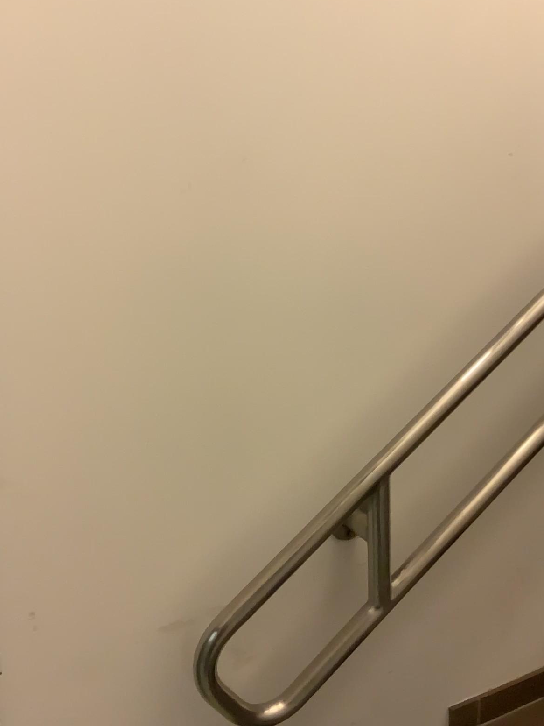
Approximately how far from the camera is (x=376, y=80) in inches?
40.7

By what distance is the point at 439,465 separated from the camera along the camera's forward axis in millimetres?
1233

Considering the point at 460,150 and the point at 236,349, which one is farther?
the point at 460,150

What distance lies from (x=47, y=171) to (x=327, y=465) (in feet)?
1.89

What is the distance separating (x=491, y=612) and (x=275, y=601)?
45cm

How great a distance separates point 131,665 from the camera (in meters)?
1.05

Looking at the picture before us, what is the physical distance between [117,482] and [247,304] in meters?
0.29

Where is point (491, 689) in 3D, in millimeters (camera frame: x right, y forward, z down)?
(406, 1396, 602)

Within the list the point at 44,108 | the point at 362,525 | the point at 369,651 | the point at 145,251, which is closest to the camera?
the point at 44,108

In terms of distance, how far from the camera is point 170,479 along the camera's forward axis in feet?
3.34

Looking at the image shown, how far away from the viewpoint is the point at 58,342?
2.99ft

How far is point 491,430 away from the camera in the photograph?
50.0 inches

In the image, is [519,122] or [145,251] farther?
[519,122]

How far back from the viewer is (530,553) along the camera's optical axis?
1.37m

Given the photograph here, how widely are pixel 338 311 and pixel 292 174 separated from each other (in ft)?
0.68

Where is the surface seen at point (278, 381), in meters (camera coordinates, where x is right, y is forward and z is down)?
(0.01, 1.06, 0.03)

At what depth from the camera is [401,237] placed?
1108 millimetres

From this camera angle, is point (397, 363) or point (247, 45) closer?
point (247, 45)

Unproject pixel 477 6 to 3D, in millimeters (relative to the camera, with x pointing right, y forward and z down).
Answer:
(298, 1085, -516)

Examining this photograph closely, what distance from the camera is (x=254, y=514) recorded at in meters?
1.09

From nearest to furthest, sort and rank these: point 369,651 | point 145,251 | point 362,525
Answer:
point 145,251, point 362,525, point 369,651

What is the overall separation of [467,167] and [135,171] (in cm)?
52

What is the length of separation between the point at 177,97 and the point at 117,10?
117mm
